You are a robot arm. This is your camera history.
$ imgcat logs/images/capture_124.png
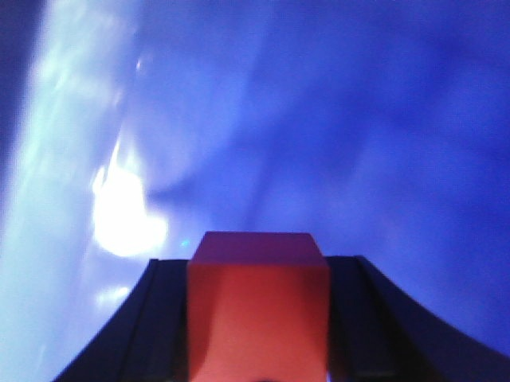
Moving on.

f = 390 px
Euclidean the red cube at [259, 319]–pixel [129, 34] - 12.9 cm
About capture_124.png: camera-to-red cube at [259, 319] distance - 9.2 cm
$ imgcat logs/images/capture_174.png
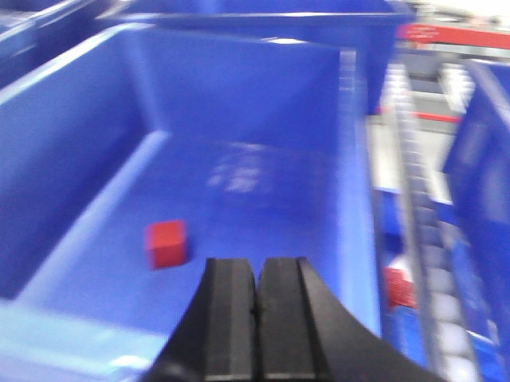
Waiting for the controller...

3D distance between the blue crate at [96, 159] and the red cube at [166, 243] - 19.6 cm
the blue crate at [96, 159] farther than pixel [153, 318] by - 15.1 cm
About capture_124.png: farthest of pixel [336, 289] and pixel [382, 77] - Pixel [382, 77]
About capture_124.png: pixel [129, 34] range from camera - 16.5 cm
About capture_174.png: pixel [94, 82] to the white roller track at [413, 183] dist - 47.1 cm
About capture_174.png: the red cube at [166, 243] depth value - 41.1 cm
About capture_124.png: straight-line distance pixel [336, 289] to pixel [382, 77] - 11.0 cm
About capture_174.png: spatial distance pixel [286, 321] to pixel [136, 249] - 39.4 cm
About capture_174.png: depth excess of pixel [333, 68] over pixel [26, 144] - 13.4 cm
